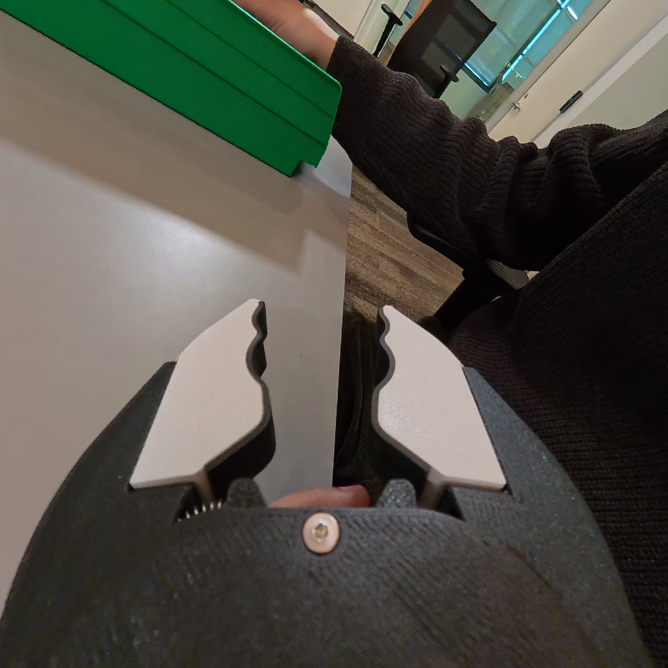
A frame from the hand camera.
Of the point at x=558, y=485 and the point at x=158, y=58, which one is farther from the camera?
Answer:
point at x=158, y=58
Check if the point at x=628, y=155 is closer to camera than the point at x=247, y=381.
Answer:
no
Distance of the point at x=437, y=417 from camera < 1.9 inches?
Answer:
no
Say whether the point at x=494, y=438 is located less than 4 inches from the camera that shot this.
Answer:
yes
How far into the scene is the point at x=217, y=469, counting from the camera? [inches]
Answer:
2.5
